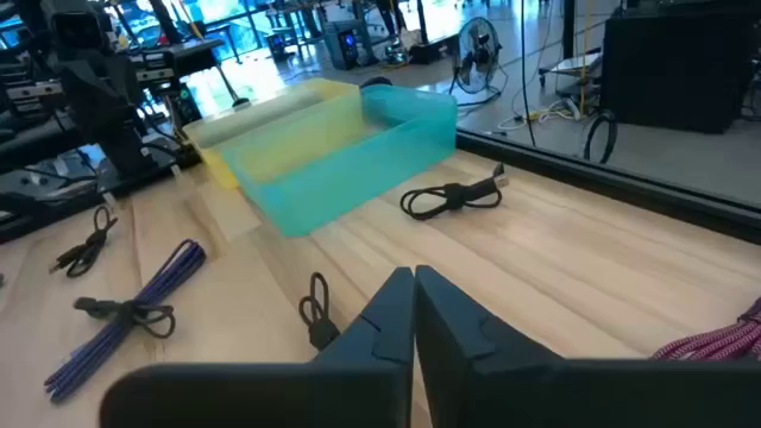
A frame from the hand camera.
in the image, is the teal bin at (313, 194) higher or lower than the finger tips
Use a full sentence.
In the image, the teal bin at (313, 194) appears higher than the finger tips.
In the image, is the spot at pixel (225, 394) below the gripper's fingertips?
Yes.
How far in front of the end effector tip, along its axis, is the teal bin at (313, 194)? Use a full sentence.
Looking down the gripper's axis, the fingertips are behind the teal bin at (313, 194) by 10.5 in.
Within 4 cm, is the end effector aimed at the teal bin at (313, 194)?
No.
